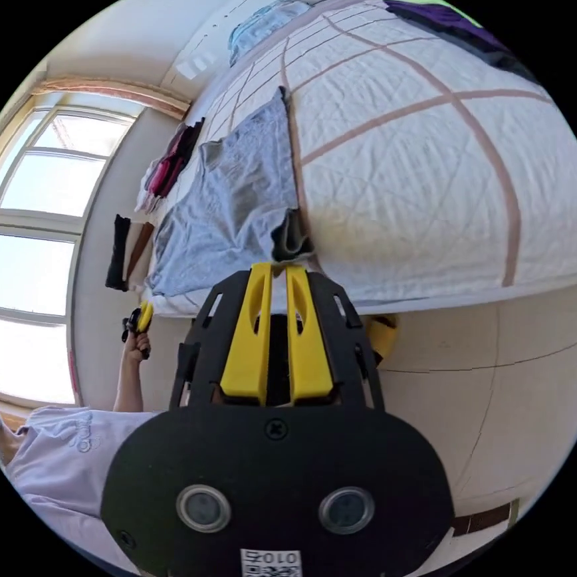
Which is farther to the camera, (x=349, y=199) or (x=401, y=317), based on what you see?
(x=401, y=317)

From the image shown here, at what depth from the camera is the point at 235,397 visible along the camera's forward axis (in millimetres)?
59

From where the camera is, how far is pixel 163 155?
1.713ft

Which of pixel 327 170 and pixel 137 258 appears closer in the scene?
pixel 327 170

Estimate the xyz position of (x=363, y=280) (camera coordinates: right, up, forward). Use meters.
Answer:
(0.073, 0.008, 0.172)

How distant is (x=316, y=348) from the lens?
0.073 metres

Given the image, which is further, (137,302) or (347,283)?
(137,302)

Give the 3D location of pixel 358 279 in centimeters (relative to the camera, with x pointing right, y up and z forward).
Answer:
(6.8, 0.9, 17.3)

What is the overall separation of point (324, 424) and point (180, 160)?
0.869 meters

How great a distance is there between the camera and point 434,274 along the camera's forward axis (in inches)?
5.22

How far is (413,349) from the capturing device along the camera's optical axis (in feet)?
1.718

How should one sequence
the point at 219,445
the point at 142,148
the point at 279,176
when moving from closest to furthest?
the point at 219,445, the point at 279,176, the point at 142,148

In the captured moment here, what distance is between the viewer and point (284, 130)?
0.196m

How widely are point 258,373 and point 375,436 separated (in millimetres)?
46

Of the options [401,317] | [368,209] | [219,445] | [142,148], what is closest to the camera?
[219,445]

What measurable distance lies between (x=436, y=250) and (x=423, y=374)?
59.1cm

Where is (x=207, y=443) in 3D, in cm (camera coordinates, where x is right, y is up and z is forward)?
(-2.3, -4.4, 3.8)

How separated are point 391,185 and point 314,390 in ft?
0.501

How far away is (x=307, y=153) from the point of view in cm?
17.6

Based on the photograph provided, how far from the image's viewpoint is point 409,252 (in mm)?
132

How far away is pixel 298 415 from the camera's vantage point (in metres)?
0.048

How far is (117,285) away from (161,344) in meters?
0.659

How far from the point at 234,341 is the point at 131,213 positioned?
1.619 meters
